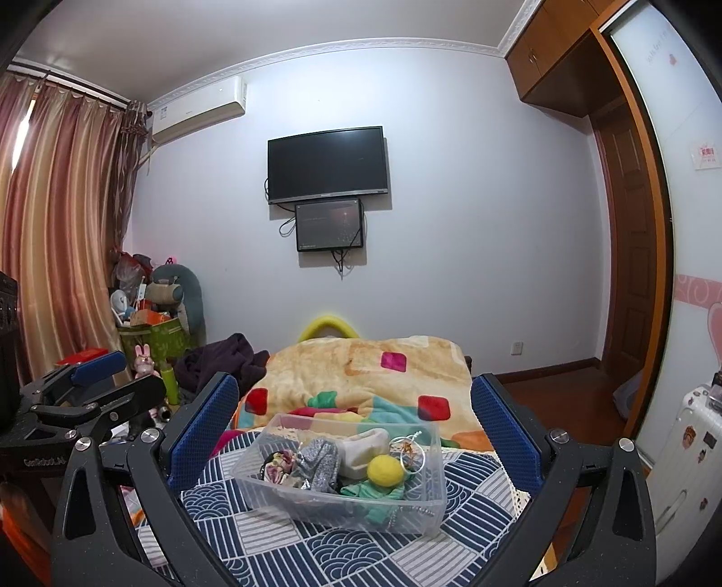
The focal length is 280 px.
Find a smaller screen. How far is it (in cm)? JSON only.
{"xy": [330, 226], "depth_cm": 156.0}
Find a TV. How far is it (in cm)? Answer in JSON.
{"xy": [328, 164], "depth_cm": 150.3}
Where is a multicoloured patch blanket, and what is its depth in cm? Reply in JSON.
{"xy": [375, 379], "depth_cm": 77.7}
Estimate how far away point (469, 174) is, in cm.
150.4
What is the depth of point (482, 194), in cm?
151.8
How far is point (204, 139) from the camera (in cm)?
159.0
